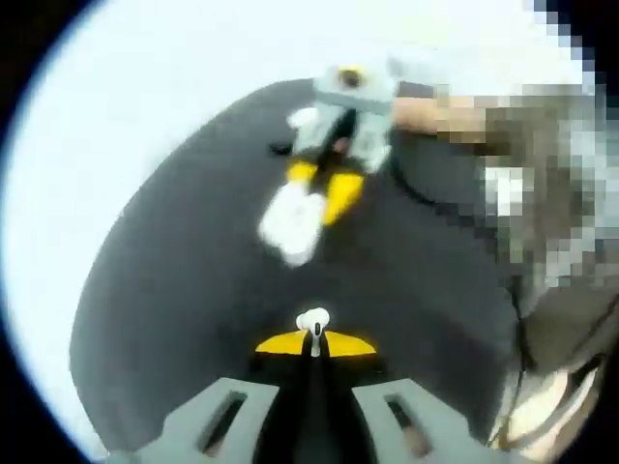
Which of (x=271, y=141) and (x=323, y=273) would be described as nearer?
(x=323, y=273)

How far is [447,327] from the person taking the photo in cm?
12.1

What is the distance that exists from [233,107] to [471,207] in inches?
25.88

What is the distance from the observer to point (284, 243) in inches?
5.77

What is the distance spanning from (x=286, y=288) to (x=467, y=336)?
6.01 inches

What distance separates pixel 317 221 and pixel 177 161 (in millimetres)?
394

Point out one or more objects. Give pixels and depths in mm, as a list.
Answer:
- dark table [164, 319]: 157 mm
- small white earphone [312, 322]: 123 mm
- blurred white charging case [290, 224]: 153 mm

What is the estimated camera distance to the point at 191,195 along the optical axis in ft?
0.85

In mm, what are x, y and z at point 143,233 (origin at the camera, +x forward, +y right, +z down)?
(239, -276, -8)

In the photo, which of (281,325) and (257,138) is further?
(257,138)

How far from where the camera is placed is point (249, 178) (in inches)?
9.94

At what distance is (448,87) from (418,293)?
734 millimetres

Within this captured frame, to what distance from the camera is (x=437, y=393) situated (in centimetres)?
9.4

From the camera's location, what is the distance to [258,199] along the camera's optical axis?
0.740 ft

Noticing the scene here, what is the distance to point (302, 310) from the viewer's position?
14.9cm

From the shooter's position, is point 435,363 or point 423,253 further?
point 423,253

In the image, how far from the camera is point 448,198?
186mm

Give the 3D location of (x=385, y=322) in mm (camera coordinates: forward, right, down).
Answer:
(134, 50, 61)
